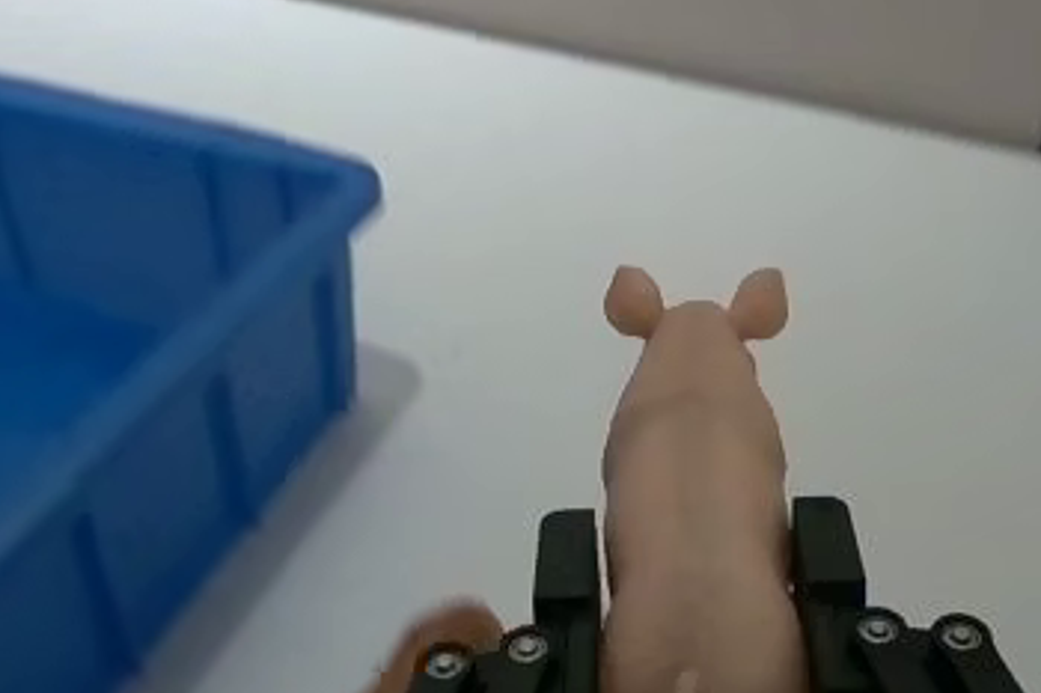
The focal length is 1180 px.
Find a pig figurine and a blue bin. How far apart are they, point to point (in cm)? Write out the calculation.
Pig figurine: at (703, 646), depth ≈ 14.9 cm
Blue bin: at (34, 331), depth ≈ 34.9 cm
Gap across the image ≈ 19.5 cm
Depth gap = 34.9 - 14.9 = 20.0 cm
Total distance = sqrt(gap across the image^2 + depth gap^2) = sqrt(19.5^2 + 20.0^2) = 27.9 cm
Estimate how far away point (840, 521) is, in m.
0.164
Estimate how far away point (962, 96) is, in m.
0.509
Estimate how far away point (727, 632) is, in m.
0.150
